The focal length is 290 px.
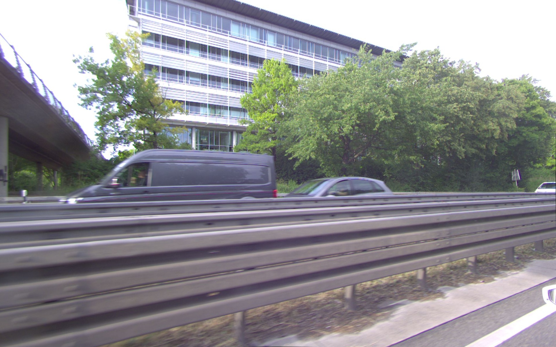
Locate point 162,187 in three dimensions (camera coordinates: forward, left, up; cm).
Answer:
(866, 357, -35)

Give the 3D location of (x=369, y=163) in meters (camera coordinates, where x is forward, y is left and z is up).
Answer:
(32.71, -10.24, 1.37)

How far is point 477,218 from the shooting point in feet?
14.1

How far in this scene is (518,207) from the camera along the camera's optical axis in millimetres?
4878

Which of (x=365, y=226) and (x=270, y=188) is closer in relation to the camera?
(x=365, y=226)

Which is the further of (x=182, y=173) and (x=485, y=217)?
(x=182, y=173)

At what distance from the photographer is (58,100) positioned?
17.6m

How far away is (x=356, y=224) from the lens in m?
2.92

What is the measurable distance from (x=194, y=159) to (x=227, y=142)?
28.7m

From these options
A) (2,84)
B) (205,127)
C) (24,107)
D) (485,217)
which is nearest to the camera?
(485,217)

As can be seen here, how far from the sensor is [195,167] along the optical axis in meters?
9.23

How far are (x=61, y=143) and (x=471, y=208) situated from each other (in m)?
26.6

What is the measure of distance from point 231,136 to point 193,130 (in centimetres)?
495

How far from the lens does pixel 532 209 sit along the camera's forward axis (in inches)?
212

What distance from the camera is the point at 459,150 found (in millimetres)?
24369

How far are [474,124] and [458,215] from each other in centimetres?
2717

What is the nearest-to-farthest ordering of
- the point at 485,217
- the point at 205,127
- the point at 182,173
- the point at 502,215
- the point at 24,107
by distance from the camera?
the point at 485,217 → the point at 502,215 → the point at 182,173 → the point at 24,107 → the point at 205,127

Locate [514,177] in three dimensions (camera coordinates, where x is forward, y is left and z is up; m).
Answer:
(35.64, -29.30, -0.21)

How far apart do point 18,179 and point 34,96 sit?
217 inches

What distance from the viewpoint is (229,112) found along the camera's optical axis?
120 feet

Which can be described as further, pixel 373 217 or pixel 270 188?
pixel 270 188

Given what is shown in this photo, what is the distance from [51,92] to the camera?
1599 centimetres

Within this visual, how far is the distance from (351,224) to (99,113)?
2504 centimetres
